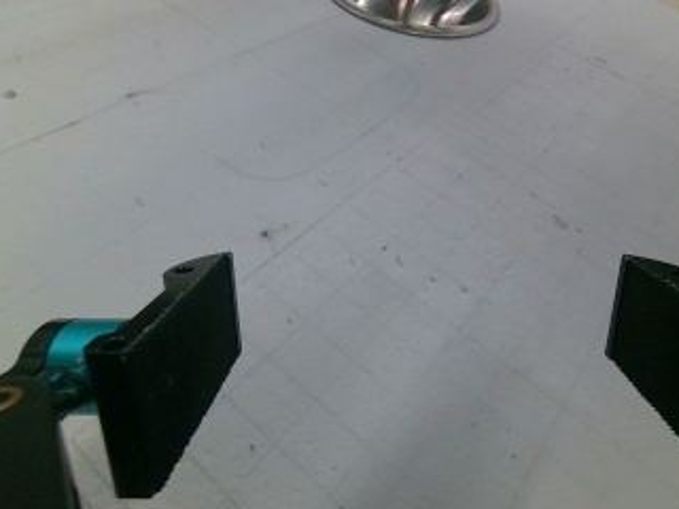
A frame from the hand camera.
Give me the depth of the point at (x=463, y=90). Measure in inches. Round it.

Approximately 11 in.

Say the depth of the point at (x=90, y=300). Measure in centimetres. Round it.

Somewhere near 18 cm.

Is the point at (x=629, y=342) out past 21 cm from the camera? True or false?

false

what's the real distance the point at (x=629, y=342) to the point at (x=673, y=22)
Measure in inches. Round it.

They're about 19 in apart.

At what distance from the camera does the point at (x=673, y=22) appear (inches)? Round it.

That's 16 in.

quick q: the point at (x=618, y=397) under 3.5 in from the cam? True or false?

false

